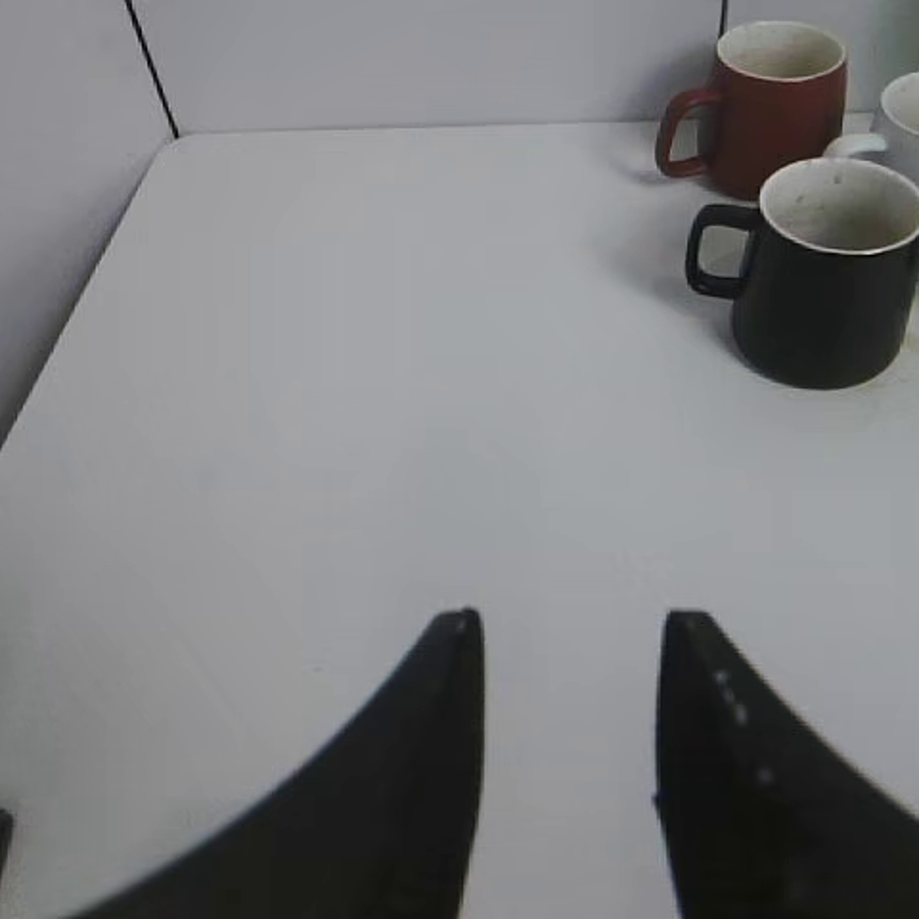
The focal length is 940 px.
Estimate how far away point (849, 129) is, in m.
0.674
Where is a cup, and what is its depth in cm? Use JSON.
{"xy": [774, 90], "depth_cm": 55.6}
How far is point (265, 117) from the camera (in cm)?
68.9
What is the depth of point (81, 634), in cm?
40.1
